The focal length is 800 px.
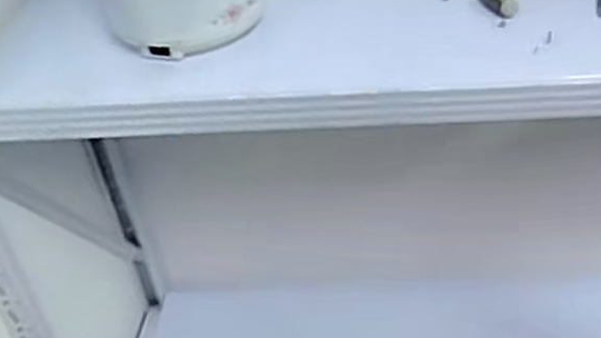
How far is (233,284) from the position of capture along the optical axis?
6.827ft

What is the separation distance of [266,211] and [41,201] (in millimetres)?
649

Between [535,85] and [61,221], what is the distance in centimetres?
93.4

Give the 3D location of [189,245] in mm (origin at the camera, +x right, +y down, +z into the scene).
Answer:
(-258, 180, 1960)

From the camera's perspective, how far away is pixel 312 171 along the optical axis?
1890mm

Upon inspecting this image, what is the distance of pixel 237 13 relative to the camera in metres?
1.060

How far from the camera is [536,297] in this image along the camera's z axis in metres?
1.687

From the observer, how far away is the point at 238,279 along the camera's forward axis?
208.5cm

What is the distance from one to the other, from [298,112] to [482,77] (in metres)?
0.581

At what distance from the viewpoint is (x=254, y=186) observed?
6.237 feet

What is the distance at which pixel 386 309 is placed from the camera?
1.845 m

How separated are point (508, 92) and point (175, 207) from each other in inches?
42.40

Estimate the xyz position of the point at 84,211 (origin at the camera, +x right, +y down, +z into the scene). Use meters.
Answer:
(-0.408, 0.078, 1.598)

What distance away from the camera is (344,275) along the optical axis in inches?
86.71

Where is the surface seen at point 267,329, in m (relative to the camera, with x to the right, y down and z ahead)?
(-0.072, 0.367, 1.902)

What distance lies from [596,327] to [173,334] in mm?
940

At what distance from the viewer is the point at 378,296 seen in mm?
1857

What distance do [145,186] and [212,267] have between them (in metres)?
0.351
